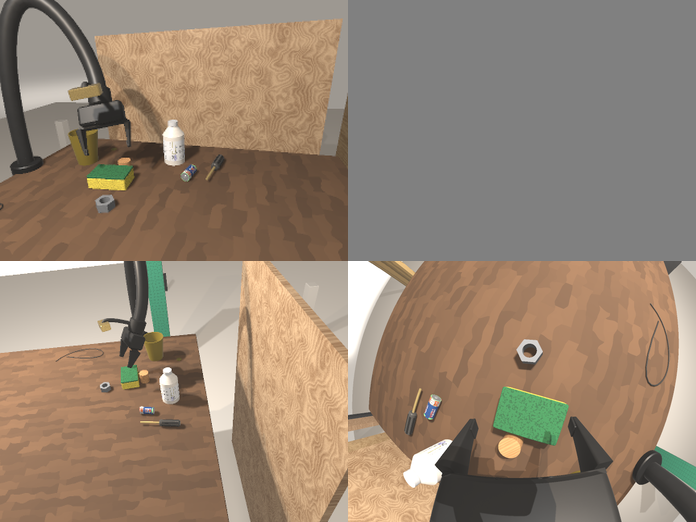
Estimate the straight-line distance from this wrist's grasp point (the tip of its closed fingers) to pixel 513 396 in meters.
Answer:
0.07

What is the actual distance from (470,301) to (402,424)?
0.38 m

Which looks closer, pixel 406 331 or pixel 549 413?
pixel 549 413

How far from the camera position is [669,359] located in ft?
0.64

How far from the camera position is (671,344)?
19.5cm

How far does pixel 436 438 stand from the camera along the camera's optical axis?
275 millimetres

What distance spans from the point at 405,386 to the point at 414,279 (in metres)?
0.43

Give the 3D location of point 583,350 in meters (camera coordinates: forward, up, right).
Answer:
(0.231, 0.076, 0.112)

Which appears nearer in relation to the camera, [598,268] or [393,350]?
[598,268]

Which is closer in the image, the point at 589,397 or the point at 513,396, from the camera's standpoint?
the point at 513,396

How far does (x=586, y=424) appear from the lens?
23.2 cm

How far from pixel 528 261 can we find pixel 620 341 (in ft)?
0.95

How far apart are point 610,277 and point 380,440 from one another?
1.69 meters

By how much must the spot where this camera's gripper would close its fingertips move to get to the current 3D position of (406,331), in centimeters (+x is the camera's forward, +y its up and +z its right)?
(14.1, 21.6, -35.0)

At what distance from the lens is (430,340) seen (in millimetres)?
274

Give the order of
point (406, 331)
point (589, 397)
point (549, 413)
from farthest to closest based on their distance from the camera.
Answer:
1. point (406, 331)
2. point (589, 397)
3. point (549, 413)

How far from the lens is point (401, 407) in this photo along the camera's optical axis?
29.3 centimetres

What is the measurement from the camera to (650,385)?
0.21 metres

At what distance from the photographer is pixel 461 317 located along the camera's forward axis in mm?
262

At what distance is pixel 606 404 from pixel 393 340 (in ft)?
2.04

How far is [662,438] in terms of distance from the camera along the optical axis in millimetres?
933

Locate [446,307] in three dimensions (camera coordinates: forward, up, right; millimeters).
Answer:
(268, 209, -187)

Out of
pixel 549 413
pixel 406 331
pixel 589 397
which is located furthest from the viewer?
pixel 406 331

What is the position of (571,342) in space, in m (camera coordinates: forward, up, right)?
(0.234, 0.090, 0.090)

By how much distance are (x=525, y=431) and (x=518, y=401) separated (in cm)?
4.9

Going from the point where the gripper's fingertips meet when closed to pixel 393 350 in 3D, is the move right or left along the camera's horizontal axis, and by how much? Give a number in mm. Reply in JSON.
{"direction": "left", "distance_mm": 416}
